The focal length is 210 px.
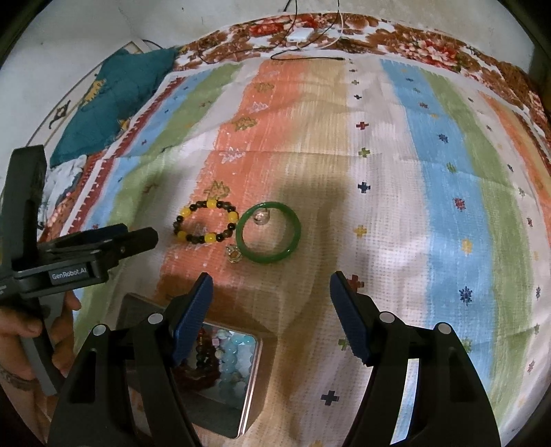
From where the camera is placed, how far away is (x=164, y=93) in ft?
1.72

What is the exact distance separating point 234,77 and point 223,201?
0.39 meters

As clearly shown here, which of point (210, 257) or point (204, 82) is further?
point (204, 82)

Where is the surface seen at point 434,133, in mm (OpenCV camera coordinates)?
(256, -149, 245)

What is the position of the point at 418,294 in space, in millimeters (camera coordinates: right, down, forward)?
(145, 69, 169)

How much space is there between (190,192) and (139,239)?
0.517 ft

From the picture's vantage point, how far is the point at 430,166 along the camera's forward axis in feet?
0.73

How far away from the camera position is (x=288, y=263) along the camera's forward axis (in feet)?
0.71

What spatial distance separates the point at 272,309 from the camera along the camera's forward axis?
0.20 metres

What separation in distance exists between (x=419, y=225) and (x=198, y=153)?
0.34m

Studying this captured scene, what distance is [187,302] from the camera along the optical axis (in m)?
0.09

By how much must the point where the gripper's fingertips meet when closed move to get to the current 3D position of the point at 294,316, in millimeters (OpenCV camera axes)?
(18, 51, 61)

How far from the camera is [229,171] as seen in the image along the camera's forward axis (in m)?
0.29

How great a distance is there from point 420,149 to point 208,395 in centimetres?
40.9

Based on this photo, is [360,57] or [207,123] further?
[360,57]

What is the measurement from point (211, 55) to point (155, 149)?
1.673 ft

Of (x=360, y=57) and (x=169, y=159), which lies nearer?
(x=169, y=159)

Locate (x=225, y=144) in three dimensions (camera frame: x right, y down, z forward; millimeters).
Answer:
(-79, -131, 319)

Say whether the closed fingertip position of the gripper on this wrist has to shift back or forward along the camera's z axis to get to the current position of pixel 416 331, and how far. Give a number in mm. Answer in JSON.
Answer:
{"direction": "back", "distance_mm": 62}

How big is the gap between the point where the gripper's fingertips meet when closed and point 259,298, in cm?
8.7

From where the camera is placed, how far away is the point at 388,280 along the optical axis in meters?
0.18

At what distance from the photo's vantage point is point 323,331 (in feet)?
0.57

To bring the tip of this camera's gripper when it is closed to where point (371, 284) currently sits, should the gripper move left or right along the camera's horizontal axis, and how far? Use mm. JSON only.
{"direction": "right", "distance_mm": 94}

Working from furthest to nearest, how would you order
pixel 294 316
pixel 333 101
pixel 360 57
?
1. pixel 360 57
2. pixel 333 101
3. pixel 294 316

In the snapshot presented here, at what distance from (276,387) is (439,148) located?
0.37m

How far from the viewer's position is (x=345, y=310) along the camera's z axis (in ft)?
0.30

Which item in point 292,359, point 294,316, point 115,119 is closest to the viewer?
point 292,359
